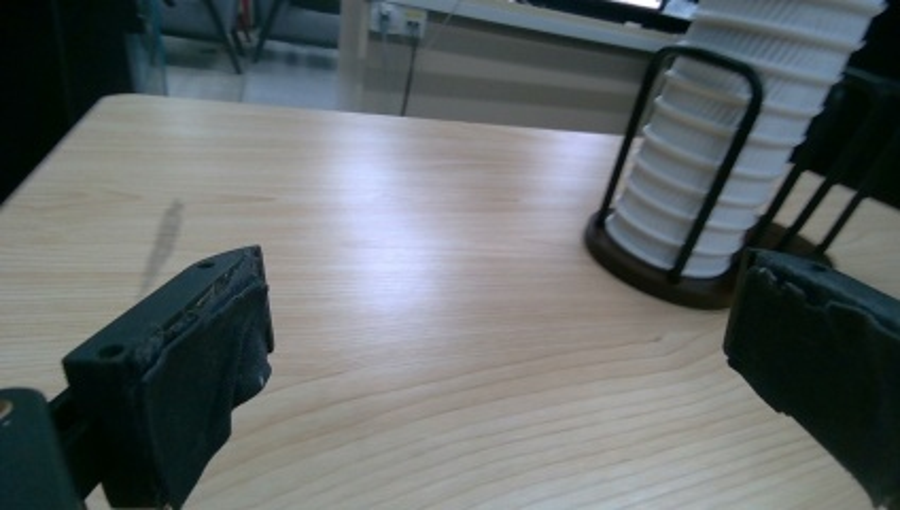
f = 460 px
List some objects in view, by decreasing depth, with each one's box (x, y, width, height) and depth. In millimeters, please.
black metal cup holder: [584, 47, 316, 263]; 265 mm
white paper cup stack: [607, 0, 276, 278]; 209 mm

